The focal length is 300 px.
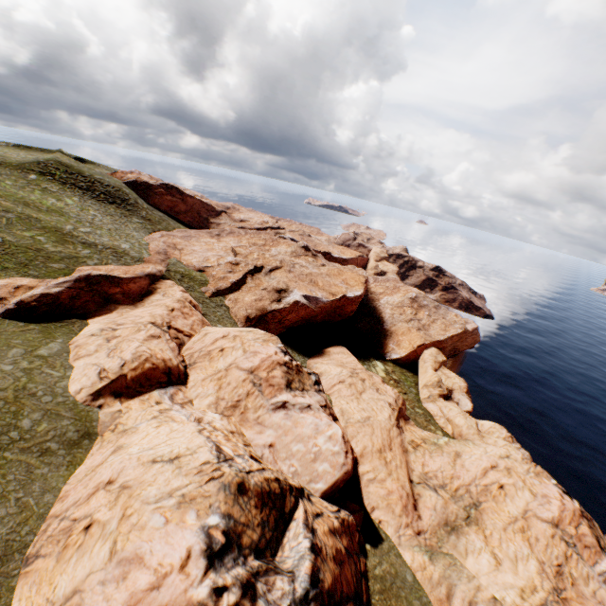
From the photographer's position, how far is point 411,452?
2875 centimetres

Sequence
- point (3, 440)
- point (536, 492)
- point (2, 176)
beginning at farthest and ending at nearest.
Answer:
point (2, 176), point (536, 492), point (3, 440)

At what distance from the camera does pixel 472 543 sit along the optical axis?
71.3ft

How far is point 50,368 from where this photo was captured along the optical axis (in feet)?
65.8

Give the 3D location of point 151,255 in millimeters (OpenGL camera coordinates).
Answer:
(-21740, 6840, -43344)

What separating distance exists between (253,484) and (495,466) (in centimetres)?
2322

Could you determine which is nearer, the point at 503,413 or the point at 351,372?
the point at 351,372

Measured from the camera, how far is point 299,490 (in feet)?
52.6

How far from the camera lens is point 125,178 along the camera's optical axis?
6575 centimetres

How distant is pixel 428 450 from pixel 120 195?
6345 centimetres

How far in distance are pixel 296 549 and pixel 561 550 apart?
22.2 meters

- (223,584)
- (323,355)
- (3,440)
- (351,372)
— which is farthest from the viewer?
(323,355)

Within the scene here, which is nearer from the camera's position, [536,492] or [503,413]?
[536,492]

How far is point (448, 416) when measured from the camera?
40250mm

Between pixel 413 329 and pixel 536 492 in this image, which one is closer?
pixel 536 492

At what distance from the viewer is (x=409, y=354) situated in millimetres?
51969

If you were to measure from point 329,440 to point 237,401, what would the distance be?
744cm

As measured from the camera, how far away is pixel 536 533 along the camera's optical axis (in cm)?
2231

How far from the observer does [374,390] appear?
33.6 meters

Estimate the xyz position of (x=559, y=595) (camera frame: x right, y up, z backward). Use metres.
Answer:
(16.59, -18.92, -19.62)

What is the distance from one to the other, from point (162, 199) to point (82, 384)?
59702 mm

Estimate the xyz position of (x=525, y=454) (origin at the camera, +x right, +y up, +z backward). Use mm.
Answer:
(28946, -19812, -39500)

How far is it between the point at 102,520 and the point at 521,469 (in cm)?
3049
